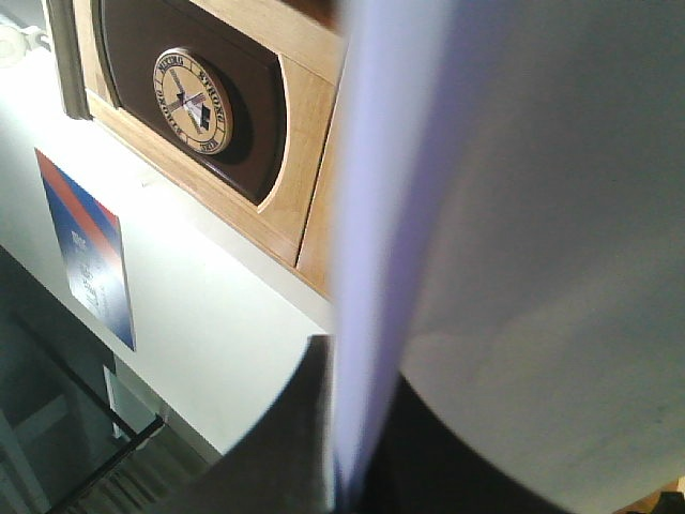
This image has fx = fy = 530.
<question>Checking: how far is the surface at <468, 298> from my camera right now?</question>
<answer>Around 29.0 centimetres</answer>
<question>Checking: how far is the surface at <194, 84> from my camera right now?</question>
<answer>Around 87.6 centimetres</answer>
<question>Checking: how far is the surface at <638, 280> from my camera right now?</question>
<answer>Around 22.0 centimetres</answer>
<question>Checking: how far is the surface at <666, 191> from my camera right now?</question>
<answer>Around 25.7 centimetres</answer>
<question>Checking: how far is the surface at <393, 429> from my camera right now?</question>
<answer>Around 7.9 centimetres</answer>
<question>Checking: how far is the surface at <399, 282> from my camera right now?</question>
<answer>Around 15.2 centimetres</answer>
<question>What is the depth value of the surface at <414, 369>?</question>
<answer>Around 31.5 centimetres</answer>
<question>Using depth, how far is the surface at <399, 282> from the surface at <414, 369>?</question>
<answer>Around 17.8 centimetres</answer>
